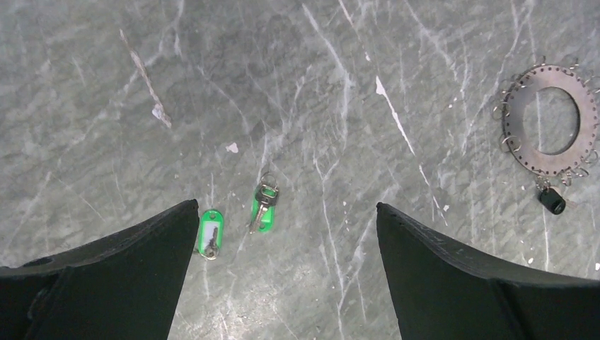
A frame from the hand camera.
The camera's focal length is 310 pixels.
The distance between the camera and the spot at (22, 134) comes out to eleven inches.
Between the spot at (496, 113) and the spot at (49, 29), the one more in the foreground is the spot at (49, 29).
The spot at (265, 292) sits thirteen inches from the camera.
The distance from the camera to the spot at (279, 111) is thirteen inches.
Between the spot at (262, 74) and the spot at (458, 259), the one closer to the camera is the spot at (458, 259).
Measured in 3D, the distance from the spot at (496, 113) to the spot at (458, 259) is fifteen inches.
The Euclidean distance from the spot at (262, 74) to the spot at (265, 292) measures nine inches.
